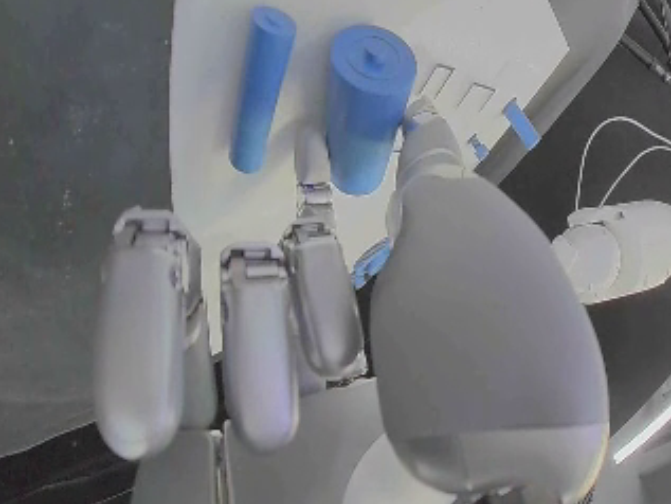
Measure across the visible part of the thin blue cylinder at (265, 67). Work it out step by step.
Physical size ~ 5.0 cm
Edge pixels: (246, 173), (276, 8)
Size in pixels = sqrt((276 - 246)**2 + (173 - 8)**2) = 168 px
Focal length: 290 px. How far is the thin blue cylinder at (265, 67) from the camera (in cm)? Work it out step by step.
Depth = focal length * physical size / size in pixels = 290 * 5.0 / 168 = 8.6 cm
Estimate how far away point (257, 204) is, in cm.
15.5
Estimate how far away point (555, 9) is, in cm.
19.6
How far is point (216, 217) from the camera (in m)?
0.139
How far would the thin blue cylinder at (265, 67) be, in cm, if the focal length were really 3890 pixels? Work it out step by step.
Depth = focal length * physical size / size in pixels = 3890 * 5.0 / 168 = 115.8 cm
